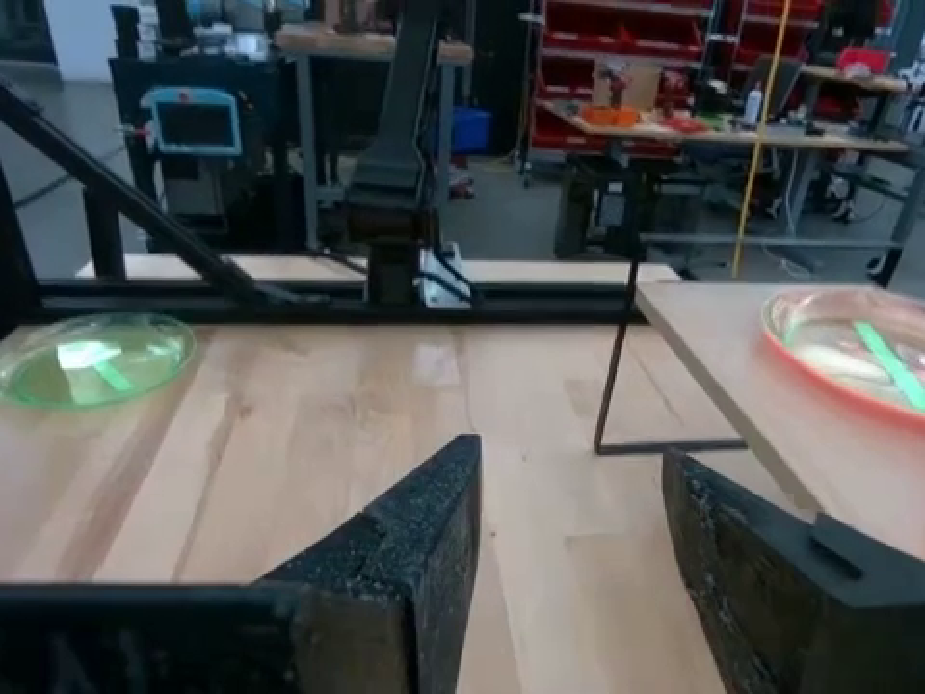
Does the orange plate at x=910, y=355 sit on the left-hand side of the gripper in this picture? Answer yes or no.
no
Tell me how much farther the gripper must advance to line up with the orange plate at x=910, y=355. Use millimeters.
227 mm
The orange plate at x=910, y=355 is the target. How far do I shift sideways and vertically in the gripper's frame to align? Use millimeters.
218 mm to the right, 70 mm down
